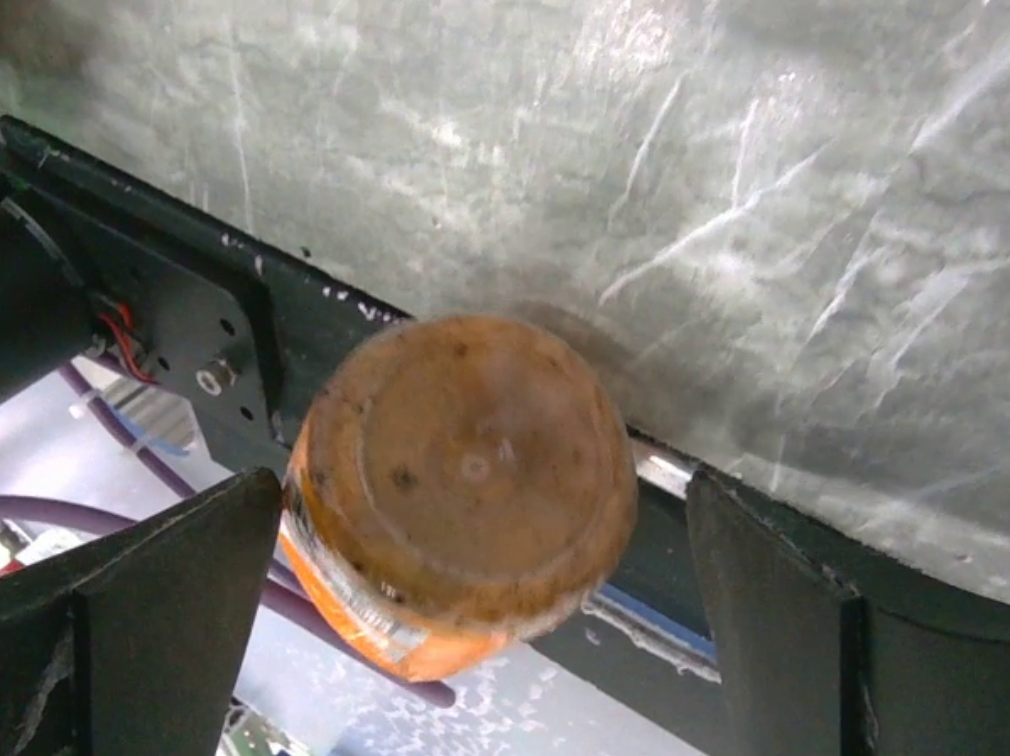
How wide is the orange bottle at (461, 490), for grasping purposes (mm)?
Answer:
73 millimetres.
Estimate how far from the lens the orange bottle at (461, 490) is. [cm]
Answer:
14.1 centimetres.
